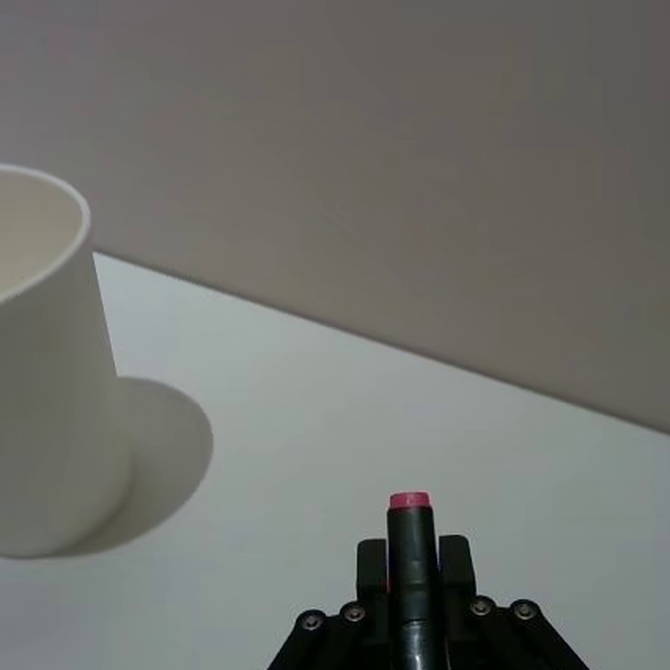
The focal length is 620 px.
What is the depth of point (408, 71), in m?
0.224
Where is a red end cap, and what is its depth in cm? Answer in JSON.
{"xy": [403, 499], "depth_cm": 16.0}
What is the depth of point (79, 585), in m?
0.219
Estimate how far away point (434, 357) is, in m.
0.313
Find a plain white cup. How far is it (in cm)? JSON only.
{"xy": [11, 436], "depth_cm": 17.6}
